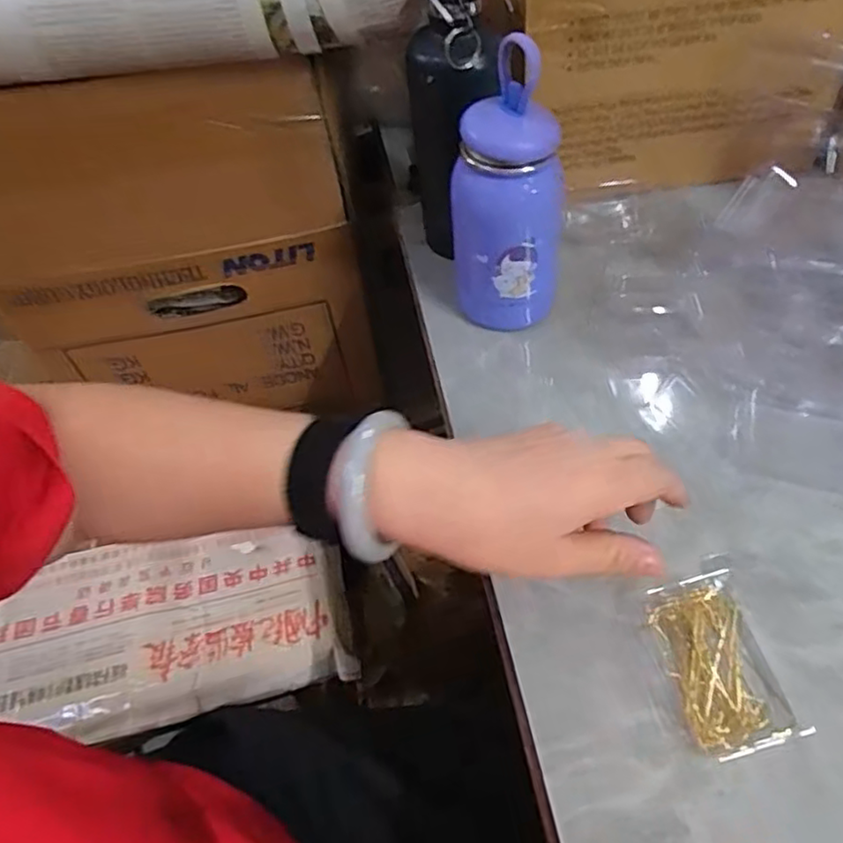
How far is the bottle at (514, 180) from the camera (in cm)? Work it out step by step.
Edge pixels: (509, 34), (509, 331)
Actual size ≈ 19.5 cm
Size in pixels = 331 − 34 = 297 px
Focal length ≈ 650 px
Distance = focal length × actual size / size in pixels = 650 × 19.5 / 297 = 42.7 cm
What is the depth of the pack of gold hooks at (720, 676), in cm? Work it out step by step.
Edge pixels: (671, 582), (761, 751)
Actual size ≈ 9.4 cm
Size in pixels = √((761 − 671)² + (751 − 582)²) = 191 px
Distance = focal length × actual size / size in pixels = 650 × 9.4 / 191 = 32.0 cm
